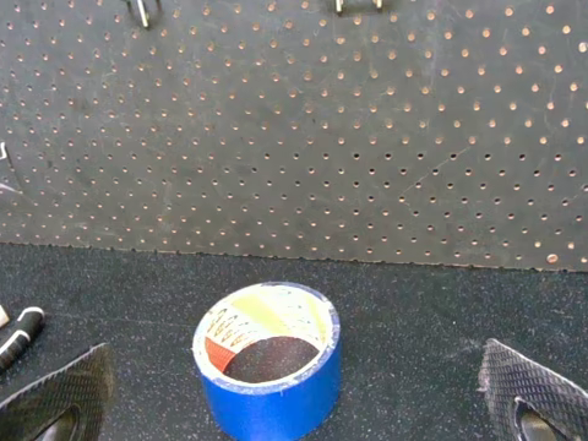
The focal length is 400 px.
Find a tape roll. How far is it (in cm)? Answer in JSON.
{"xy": [267, 332], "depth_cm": 30.2}
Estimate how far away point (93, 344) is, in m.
0.313
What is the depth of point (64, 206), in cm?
41.7
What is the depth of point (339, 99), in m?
0.319
